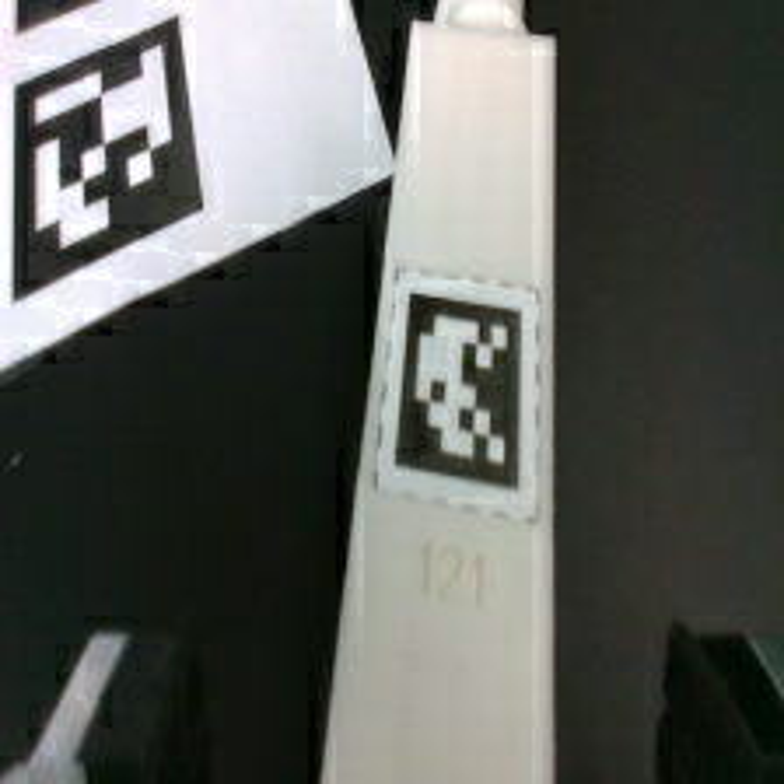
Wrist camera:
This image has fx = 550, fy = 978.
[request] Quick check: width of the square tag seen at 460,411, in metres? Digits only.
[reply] 0.025
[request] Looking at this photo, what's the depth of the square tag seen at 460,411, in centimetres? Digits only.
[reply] 9.0
